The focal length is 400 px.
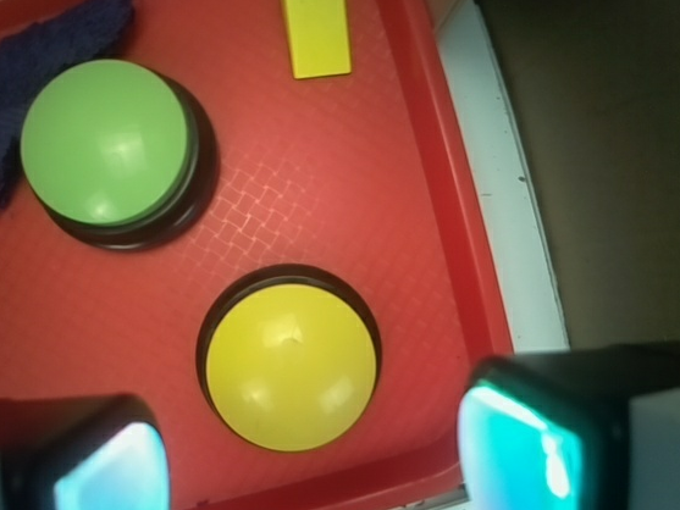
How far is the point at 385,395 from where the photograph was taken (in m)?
0.202

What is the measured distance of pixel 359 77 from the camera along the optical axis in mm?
210

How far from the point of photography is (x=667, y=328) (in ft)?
0.551

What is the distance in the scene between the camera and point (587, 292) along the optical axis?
20.7cm

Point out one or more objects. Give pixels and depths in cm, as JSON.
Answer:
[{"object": "pale green button", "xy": [104, 144], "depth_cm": 15.7}, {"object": "yellow wedge block", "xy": [315, 25], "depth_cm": 19.8}, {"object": "purple cloth", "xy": [21, 73], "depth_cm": 17.4}]

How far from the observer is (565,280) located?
0.218 metres

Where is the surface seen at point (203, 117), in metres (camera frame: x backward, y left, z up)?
(-0.183, 0.063, 0.064)

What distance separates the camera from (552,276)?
223 millimetres

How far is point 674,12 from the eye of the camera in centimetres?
13.4

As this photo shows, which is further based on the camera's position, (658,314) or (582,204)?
(582,204)

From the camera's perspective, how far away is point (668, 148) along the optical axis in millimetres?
153

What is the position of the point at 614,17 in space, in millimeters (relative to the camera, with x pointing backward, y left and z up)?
(-158, -112, 97)

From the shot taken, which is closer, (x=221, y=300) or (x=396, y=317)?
(x=221, y=300)

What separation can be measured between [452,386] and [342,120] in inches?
5.81

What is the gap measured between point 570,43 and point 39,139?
0.235m

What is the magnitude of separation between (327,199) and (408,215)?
4.2cm

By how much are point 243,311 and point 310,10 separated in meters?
0.149
